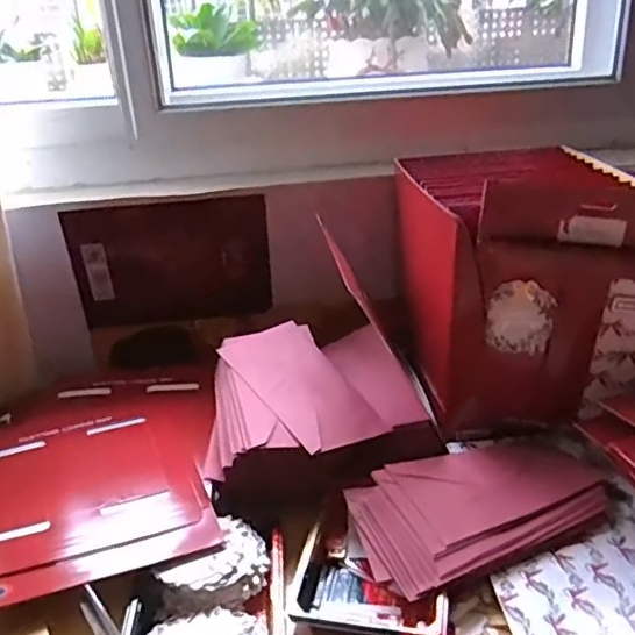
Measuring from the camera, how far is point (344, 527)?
0.557 m

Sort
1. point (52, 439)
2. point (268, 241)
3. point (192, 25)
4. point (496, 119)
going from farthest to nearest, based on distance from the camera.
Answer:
1. point (192, 25)
2. point (496, 119)
3. point (268, 241)
4. point (52, 439)

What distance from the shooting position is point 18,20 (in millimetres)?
1173

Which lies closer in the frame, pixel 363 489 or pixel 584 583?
pixel 584 583

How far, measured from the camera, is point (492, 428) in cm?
65.1

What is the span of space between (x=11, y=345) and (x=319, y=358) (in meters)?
0.348

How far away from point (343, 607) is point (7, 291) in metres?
0.476

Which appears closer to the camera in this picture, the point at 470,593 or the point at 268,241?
the point at 470,593

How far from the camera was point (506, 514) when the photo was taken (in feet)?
1.769

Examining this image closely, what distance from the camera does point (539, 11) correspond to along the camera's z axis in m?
1.299

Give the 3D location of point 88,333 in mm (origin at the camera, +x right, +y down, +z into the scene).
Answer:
(-282, 19, 820)

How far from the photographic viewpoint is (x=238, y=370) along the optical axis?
0.651m

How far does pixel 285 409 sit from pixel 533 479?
0.228 metres

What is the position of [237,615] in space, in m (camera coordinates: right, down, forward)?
(-0.058, 0.216, 0.480)

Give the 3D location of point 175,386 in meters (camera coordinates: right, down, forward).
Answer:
(-0.160, 0.078, 0.745)

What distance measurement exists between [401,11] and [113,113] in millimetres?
516

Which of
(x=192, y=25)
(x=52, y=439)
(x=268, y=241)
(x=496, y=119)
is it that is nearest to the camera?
(x=52, y=439)

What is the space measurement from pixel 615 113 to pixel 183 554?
2.490 feet

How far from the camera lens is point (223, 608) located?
48.6 cm

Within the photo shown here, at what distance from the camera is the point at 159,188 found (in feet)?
2.554

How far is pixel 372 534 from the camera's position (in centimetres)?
51.9

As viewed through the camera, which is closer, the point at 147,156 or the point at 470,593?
the point at 470,593

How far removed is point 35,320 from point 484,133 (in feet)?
2.257
